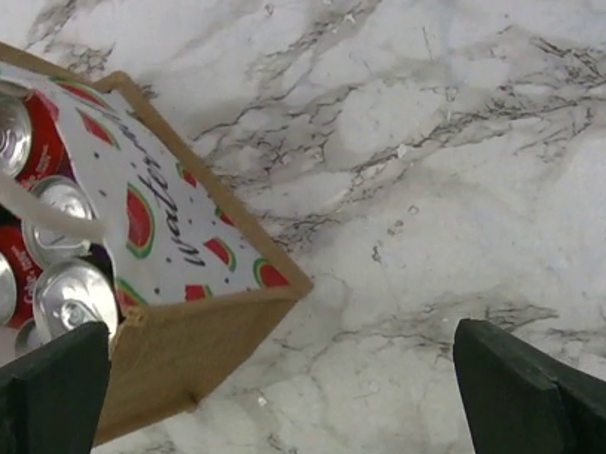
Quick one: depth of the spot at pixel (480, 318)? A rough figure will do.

It's 34 cm away.

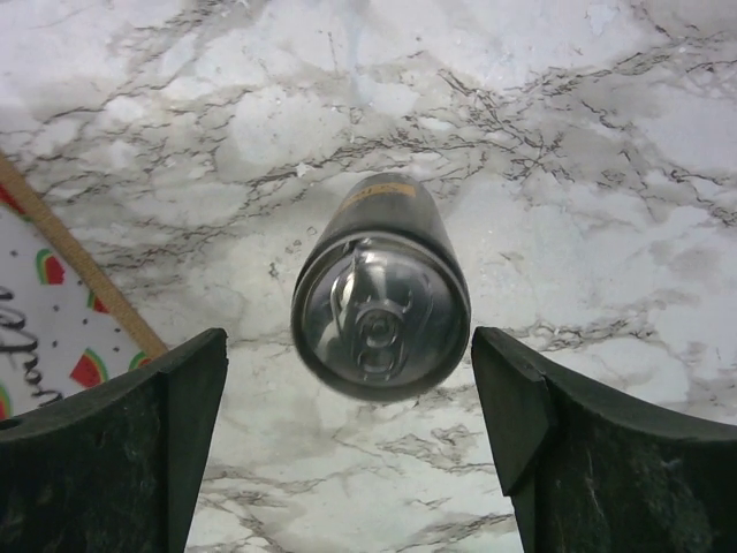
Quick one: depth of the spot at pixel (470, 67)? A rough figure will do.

It's 24 cm away.

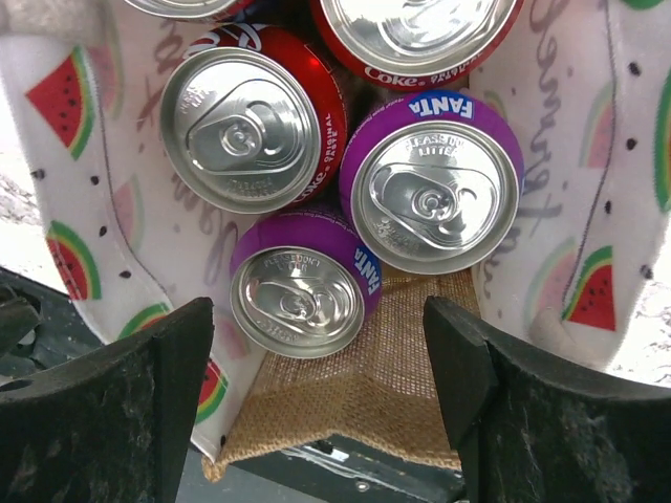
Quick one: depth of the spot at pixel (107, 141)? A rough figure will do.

It's 13 cm away.

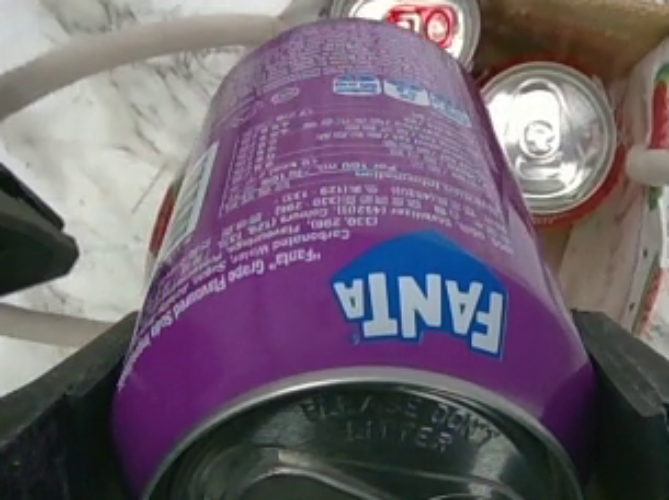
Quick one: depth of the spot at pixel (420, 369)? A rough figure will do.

It's 10 cm away.

